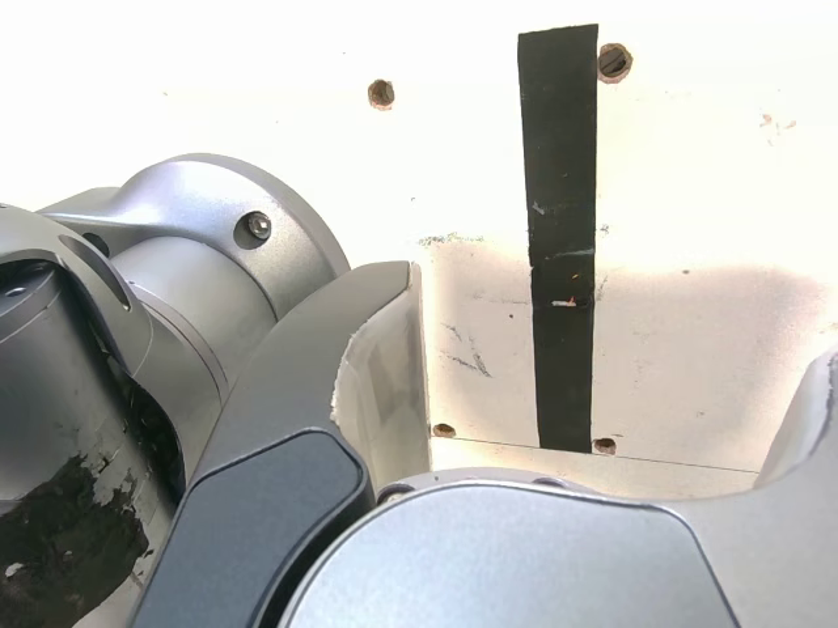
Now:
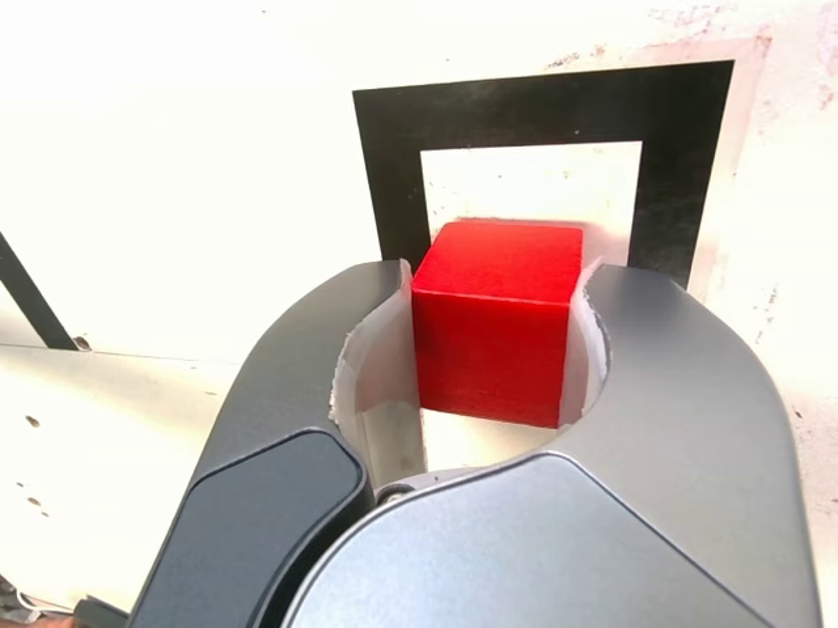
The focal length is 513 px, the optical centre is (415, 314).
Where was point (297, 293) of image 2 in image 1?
out of view
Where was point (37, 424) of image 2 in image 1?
hidden
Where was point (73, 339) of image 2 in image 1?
[594, 440]
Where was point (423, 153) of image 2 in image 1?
out of view
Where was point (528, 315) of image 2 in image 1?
out of view
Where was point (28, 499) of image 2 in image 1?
hidden
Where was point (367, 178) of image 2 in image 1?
out of view
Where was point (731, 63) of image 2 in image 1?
out of view
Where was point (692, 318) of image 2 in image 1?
out of view
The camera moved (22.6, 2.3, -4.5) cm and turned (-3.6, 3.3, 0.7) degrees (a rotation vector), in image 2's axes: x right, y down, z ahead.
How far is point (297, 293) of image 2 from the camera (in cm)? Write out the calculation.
Match in image 1: out of view, so can't triangulate
Estimated depth ≈ 19.7 cm
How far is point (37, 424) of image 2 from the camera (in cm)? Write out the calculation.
Match in image 1: hidden, so can't triangulate
Estimated depth ≈ 30.9 cm
